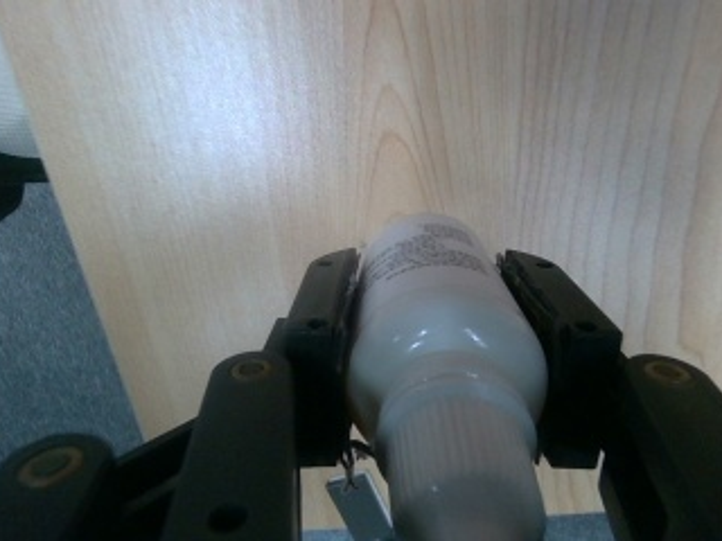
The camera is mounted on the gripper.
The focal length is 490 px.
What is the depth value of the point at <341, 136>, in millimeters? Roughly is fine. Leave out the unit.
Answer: 172
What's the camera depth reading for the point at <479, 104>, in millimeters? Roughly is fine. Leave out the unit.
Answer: 166
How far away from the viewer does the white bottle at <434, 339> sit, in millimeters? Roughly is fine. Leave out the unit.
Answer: 69
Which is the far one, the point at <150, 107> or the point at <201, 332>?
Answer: point at <201, 332>
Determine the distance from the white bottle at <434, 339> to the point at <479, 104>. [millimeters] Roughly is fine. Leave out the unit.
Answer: 121
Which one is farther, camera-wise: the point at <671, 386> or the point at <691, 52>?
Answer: point at <691, 52>
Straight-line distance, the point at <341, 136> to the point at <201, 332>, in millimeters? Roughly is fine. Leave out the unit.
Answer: 101
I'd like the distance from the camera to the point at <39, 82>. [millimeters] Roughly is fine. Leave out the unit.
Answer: 168
